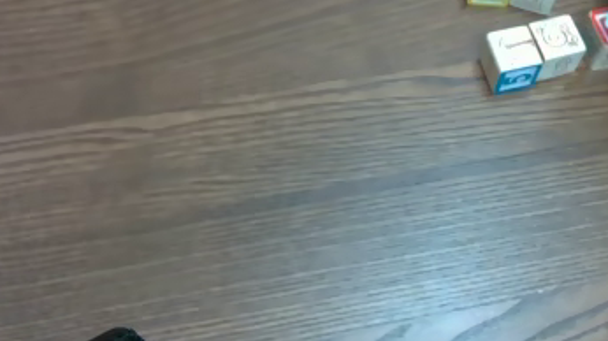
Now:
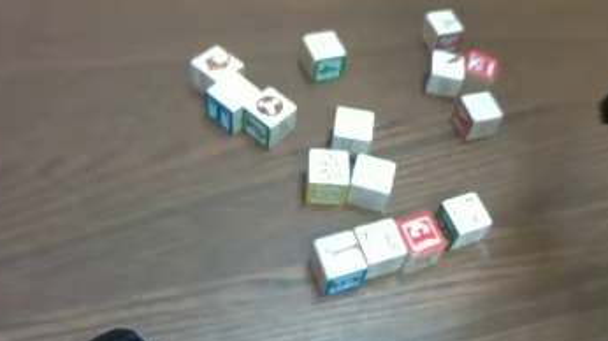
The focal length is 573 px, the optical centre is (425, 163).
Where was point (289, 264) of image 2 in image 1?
[453, 63]
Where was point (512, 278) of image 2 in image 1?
out of view
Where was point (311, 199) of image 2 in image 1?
[473, 0]
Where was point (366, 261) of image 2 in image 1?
[542, 56]
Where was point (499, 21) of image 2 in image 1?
out of view
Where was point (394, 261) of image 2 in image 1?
[571, 58]
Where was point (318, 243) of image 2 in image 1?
[491, 36]
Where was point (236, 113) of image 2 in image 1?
out of view
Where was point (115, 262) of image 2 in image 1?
[286, 55]
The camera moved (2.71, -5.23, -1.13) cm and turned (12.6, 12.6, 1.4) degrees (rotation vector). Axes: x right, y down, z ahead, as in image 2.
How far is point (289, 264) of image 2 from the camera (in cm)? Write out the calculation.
In image 1: (453, 63)
Lens distortion: small
Corrected for the turn = (453, 63) rotated by (-12.6, -12.6, -1.4) degrees = (325, 191)
Parallax in y = 191 - 264 = -73 px
Pixels from centre = 191 - 163 = 28 px
Depth = (focal length · move down - pixels from centre · move ahead) / parallax = (573 · (-5.23) - 28 · (-1.13)) / (-73) = (-2996.79 - (-31.64)) / (-73) = -2965.15 / (-73) = 40.6 cm
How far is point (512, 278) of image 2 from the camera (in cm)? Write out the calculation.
In image 1: out of view, so can't triangulate
Depth ≈ 44.8 cm
